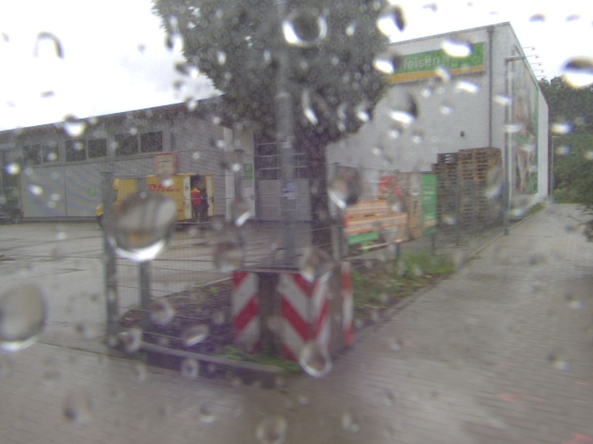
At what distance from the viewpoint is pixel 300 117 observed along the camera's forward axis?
762 centimetres

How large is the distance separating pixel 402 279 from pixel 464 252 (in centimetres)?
458

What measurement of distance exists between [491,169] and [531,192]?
42.7 feet

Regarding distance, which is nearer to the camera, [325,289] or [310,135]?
[325,289]

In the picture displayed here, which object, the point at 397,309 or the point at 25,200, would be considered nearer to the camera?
the point at 397,309

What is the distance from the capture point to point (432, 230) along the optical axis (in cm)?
1124

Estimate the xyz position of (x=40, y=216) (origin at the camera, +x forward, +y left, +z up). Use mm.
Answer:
(38236, 19285, 379)

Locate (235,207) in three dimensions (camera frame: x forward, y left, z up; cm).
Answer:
(2948, 351, 78)

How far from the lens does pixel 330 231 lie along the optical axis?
27.4ft

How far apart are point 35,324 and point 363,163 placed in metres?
20.7

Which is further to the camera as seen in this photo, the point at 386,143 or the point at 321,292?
the point at 386,143

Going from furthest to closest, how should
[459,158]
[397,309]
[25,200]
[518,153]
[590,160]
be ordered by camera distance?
[25,200] → [518,153] → [459,158] → [590,160] → [397,309]

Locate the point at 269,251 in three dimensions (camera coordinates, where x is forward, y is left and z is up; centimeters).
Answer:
(1461, 79, -80)

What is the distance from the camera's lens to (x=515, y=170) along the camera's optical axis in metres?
23.1

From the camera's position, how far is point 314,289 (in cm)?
438

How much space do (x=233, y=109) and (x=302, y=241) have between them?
3.41 metres

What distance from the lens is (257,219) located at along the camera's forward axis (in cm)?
2885

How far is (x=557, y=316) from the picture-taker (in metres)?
6.14

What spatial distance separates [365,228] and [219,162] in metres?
23.0

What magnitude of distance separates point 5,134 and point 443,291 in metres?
40.6

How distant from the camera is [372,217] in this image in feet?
26.8

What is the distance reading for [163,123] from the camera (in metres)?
31.9

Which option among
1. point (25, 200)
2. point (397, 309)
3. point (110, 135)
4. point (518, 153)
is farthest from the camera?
point (25, 200)
